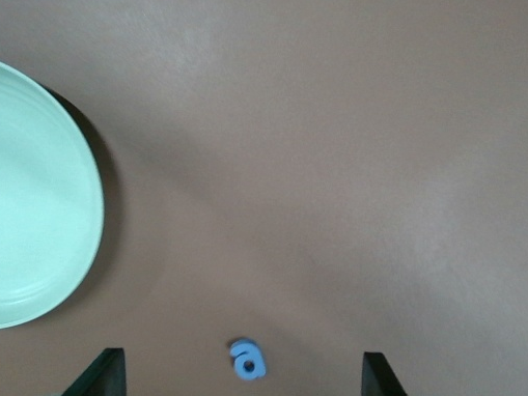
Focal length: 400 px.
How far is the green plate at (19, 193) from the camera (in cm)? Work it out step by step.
Real size ≈ 18.1 cm
Edges: (19, 72), (19, 323)
Apparent size = 323 − 72 = 251 px
Distance = focal length × real size ÷ apparent size = 400 × 18.1 ÷ 251 = 28.8 cm
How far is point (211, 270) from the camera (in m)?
0.323
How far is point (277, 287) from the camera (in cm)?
32.7
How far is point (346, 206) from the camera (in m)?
0.317
